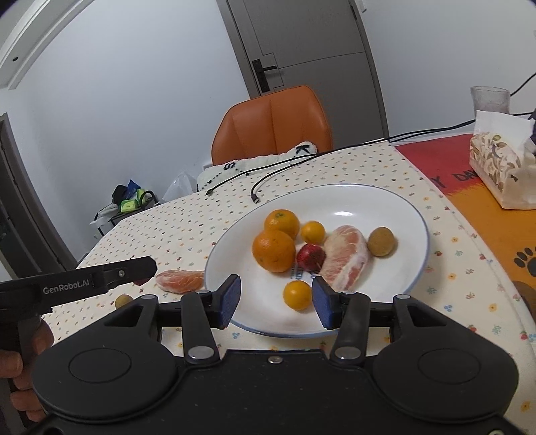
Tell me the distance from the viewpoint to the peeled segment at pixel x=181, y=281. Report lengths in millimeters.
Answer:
262
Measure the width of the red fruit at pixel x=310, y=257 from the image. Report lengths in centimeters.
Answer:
2.6
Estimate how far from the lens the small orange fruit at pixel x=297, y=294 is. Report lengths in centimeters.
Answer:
19.2
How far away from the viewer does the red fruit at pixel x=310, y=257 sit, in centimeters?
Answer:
22.5
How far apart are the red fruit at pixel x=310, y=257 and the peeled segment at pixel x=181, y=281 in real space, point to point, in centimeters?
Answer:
14.8
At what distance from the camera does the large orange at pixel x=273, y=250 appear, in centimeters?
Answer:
23.3
